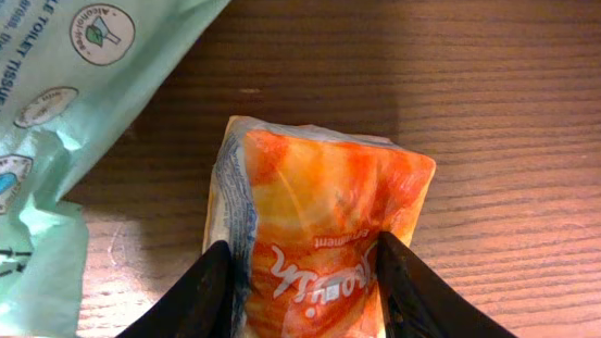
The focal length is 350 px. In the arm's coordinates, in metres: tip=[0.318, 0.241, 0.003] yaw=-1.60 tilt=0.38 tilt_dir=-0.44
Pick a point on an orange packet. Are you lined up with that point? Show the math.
Orange packet: pixel (314, 187)
Spot straight below the gripper: (295, 270)
Error right in the picture ≈ 0.001 m
Error up in the picture ≈ 0.026 m
Picture right, in the arm's axes = (cos(yaw), sin(yaw)) = (cos(-1.60), sin(-1.60)) = (-0.029, -1.000)
Picture up, in the arm's axes = (-sin(yaw), cos(yaw)) = (1.000, -0.029)
Move = error right × picture right + error up × picture up = 0.001 × (-0.029, -1.000) + 0.026 × (1.000, -0.029) = (0.026, -0.002) m
Goal = tip + move = (0.318, 0.241) + (0.026, -0.002) = (0.344, 0.239) m
Length of the move = √(0.026² + (-0.002)²) = 0.026 m
Lined up (within 0.02 m)? 0.026 ≥ 0.02, so no
